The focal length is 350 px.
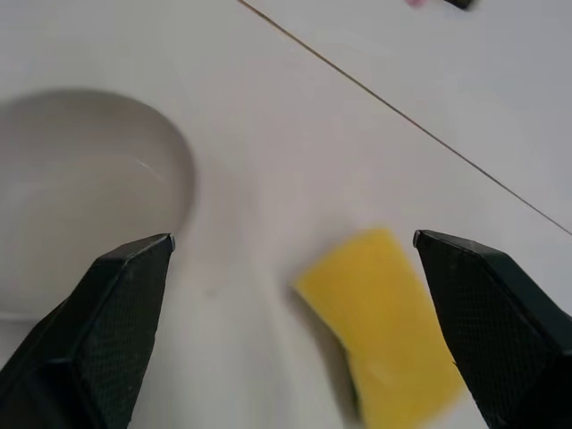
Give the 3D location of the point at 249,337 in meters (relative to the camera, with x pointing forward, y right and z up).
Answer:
(0.203, -0.018, -0.071)

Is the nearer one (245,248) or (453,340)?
(453,340)

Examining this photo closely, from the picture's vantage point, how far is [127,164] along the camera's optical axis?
0.216 metres

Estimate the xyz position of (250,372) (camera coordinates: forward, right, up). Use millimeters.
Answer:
(194, -17, -87)

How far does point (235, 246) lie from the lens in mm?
222

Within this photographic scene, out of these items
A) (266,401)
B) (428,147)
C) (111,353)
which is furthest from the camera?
(428,147)

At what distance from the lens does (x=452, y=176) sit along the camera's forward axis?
1.008ft

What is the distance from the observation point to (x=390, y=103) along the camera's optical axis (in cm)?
32.2

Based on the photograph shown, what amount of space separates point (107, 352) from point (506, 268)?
0.078 metres

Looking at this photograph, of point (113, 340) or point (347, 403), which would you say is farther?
point (347, 403)

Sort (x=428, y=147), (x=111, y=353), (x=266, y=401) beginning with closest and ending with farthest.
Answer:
(x=111, y=353)
(x=266, y=401)
(x=428, y=147)

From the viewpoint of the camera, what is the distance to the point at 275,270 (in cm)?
22.1

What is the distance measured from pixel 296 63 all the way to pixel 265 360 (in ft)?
0.814

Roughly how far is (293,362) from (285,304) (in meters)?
0.033

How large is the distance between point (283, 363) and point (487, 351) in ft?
0.478

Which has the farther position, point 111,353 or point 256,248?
point 256,248

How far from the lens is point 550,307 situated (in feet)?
0.203

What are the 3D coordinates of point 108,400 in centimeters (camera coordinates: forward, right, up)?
(6.4, -3.2, -3.4)

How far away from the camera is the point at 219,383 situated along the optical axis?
192 millimetres

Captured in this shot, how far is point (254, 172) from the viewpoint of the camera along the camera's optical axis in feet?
0.822

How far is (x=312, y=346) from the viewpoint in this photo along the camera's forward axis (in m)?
0.206
